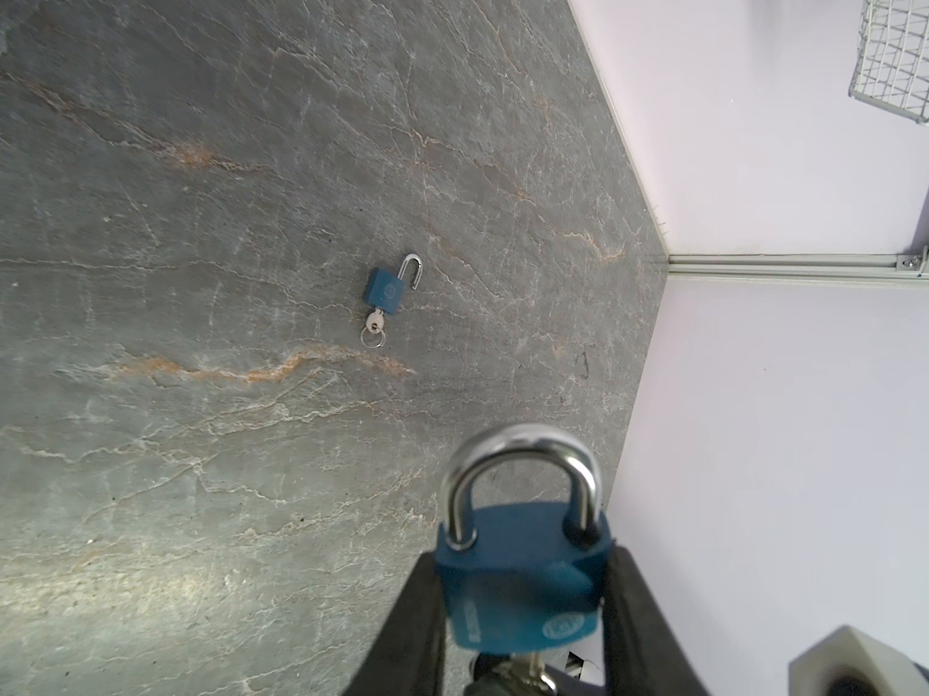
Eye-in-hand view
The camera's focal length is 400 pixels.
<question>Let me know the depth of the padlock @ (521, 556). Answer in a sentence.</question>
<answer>The estimated depth of the padlock @ (521, 556) from the camera is 8.0 cm.</answer>
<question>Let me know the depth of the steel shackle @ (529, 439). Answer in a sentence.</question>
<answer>The estimated depth of the steel shackle @ (529, 439) from the camera is 7.5 cm.</answer>
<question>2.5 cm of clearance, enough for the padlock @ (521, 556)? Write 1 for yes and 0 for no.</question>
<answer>0</answer>
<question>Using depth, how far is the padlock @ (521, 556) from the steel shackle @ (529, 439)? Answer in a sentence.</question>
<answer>A string stretched from the padlock @ (521, 556) to the steel shackle @ (529, 439) would measure 2.3 cm.</answer>
